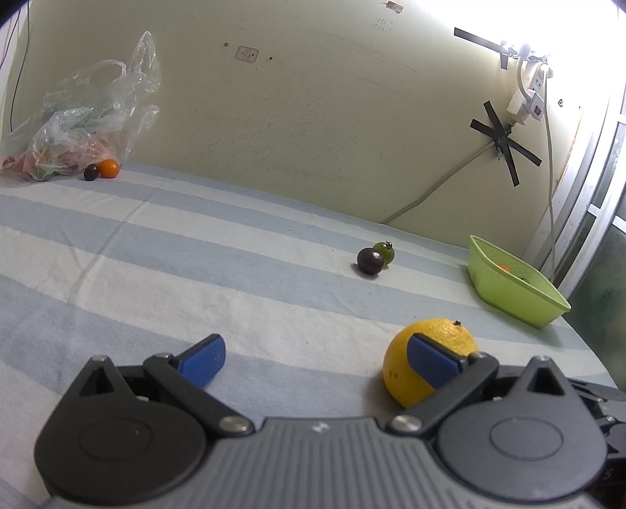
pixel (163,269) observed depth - 7.9 inches
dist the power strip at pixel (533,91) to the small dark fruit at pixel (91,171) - 28.8 inches
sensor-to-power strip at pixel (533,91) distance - 13.8 inches
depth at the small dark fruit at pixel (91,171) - 11.4 inches
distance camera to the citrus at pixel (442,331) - 6.0 inches
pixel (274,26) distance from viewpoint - 13.1 inches
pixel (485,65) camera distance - 15.2 inches
